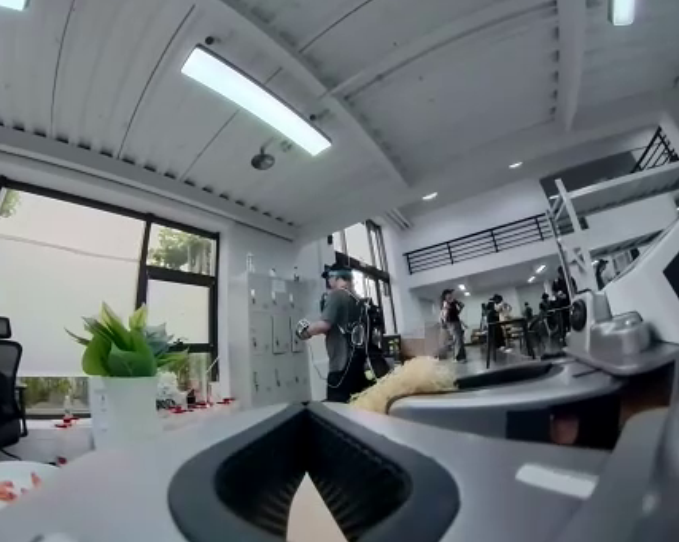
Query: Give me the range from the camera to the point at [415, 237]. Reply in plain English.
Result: Relative to the camera, the point at [415, 237] sits at a depth of 5.76 metres.
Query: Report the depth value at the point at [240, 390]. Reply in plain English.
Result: Seen from the camera, the point at [240, 390] lies at a depth of 2.20 metres.
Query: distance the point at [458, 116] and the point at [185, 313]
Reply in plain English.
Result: Straight-line distance, the point at [458, 116] to the point at [185, 313]: 3.64 metres.
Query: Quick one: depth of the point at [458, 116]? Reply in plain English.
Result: The depth of the point at [458, 116] is 2.07 metres.
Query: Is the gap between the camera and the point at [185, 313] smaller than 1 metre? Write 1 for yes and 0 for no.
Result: 0
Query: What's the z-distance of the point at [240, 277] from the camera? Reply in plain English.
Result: The z-distance from the camera to the point at [240, 277] is 2.53 metres.
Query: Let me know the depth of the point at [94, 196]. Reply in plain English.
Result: From where the picture was taken, the point at [94, 196] is about 1.67 metres away.
